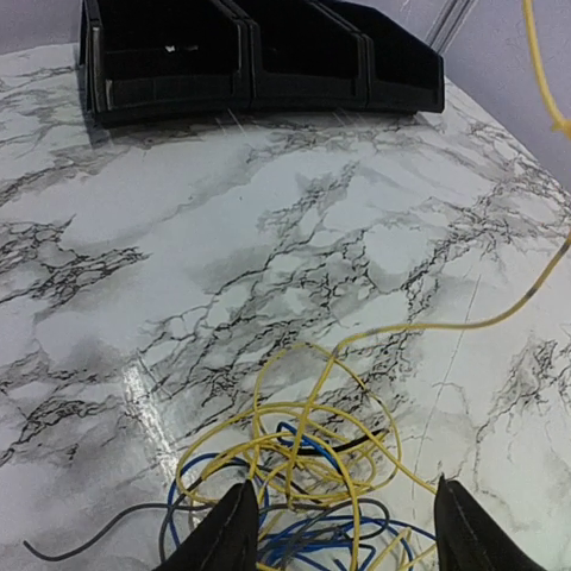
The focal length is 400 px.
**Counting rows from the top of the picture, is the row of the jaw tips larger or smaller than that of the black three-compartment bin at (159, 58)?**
larger

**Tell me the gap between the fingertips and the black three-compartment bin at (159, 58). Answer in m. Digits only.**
0.42

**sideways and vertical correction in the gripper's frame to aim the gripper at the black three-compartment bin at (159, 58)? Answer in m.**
left 0.19, up 0.16

